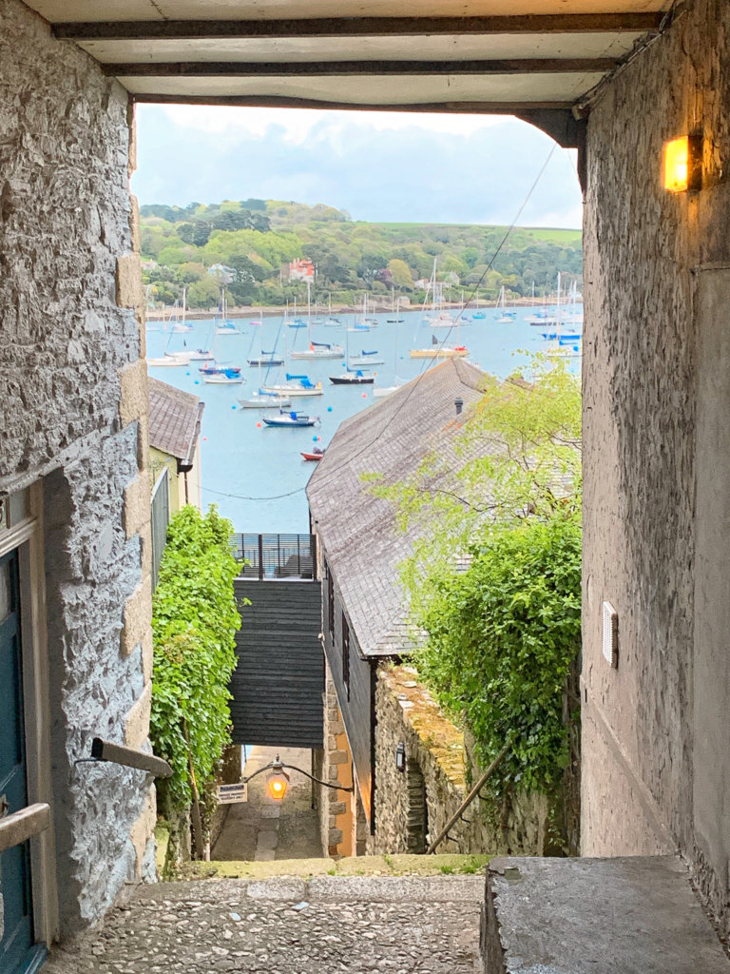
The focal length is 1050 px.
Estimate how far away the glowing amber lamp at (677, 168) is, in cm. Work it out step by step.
Edges: (676, 138), (675, 194)
Real size ≈ 17.2 cm
Size in the image = sqrt((676 - 675)^2 + (194 - 138)^2) = 56 px
Distance from the camera = focal length * real size / size in the image = 1050 * 17.2 / 56 = 322.5 cm
